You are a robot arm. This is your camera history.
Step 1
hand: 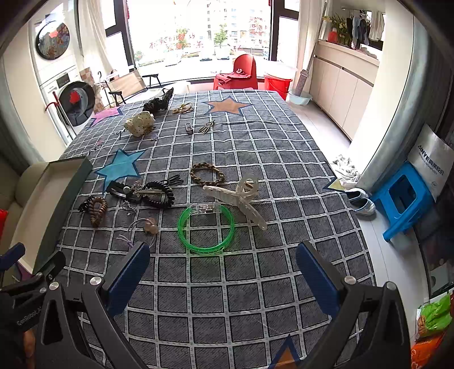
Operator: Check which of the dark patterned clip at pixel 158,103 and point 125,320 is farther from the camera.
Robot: dark patterned clip at pixel 158,103
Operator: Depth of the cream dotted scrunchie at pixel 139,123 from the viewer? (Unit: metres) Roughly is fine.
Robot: 0.38
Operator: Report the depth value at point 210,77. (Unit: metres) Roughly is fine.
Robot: 1.81
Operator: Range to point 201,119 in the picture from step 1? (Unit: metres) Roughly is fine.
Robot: 0.43
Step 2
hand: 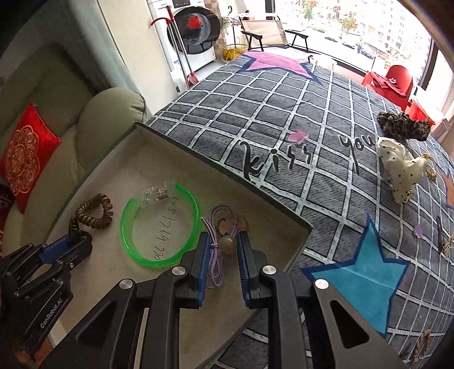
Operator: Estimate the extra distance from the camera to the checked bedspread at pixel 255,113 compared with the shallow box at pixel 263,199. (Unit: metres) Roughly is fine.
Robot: 0.09
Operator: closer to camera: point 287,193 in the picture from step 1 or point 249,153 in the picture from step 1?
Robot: point 287,193 in the picture from step 1
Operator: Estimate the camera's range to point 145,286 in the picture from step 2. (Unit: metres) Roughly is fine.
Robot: 0.07
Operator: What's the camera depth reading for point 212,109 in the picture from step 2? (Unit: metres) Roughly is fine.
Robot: 0.22
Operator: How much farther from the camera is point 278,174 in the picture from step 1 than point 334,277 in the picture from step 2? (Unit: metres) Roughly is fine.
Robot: 0.19
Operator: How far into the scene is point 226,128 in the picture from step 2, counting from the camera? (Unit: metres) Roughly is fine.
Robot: 0.20
